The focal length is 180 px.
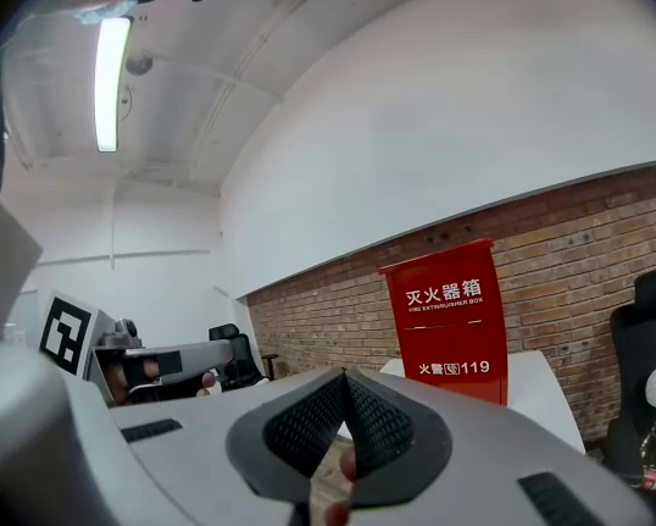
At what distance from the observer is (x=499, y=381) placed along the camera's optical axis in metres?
0.34

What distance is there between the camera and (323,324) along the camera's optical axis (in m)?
1.40

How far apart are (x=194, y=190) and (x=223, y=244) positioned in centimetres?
98.1

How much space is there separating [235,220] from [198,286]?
38.75 inches

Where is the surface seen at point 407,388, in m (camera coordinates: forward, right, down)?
(0.067, 0.035, 0.057)

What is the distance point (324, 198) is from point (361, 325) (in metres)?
0.86

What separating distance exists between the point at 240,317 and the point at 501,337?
263.1cm

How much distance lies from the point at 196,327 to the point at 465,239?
2.76 m

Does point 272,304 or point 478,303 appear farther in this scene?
point 272,304

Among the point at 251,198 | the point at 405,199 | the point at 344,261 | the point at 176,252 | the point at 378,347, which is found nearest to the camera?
the point at 405,199

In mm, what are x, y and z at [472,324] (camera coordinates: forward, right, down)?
(414, 408, 168)

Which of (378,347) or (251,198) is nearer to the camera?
(378,347)

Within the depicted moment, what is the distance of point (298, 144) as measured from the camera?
133.8 centimetres

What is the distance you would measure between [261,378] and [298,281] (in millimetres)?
1160

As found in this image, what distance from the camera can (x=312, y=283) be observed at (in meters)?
1.47

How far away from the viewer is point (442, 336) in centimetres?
47.3

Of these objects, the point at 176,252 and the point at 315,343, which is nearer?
the point at 315,343

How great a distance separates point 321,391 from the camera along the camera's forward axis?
0.07m

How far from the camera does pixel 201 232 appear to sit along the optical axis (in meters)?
2.38

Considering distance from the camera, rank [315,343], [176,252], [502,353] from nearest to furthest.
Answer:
[502,353], [315,343], [176,252]

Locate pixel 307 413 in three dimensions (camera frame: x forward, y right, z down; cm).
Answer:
(6.6, -1.0, 6.5)

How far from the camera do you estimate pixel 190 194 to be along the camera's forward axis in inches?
93.93

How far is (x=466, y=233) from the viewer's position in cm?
73.6
